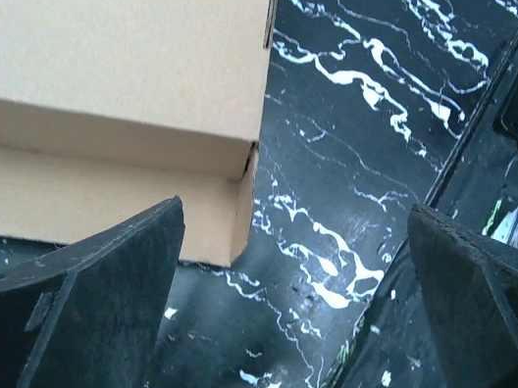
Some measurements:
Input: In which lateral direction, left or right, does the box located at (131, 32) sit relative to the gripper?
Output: left
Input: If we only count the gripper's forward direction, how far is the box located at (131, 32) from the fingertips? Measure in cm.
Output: 11
